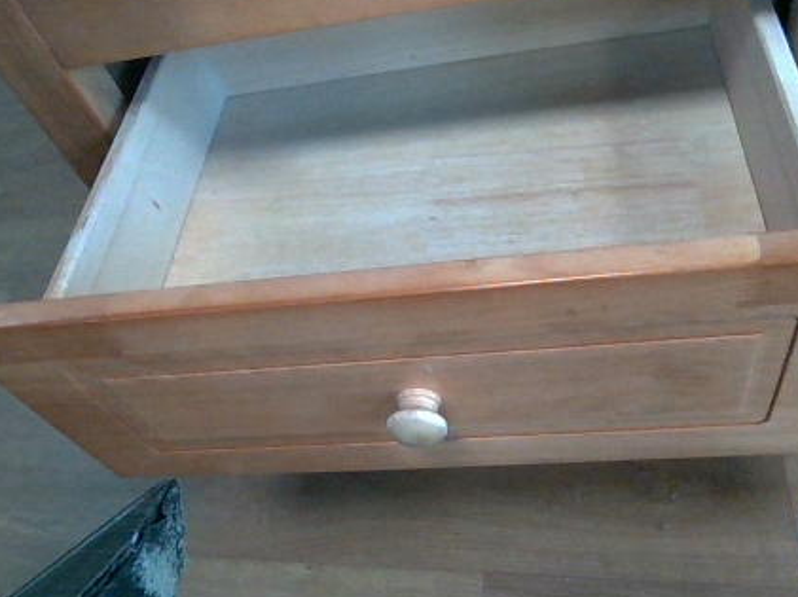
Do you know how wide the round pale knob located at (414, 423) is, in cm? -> 2.2
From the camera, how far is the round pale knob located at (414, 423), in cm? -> 30.6
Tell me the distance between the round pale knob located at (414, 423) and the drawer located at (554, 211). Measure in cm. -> 17.1
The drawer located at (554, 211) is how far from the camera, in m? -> 0.419
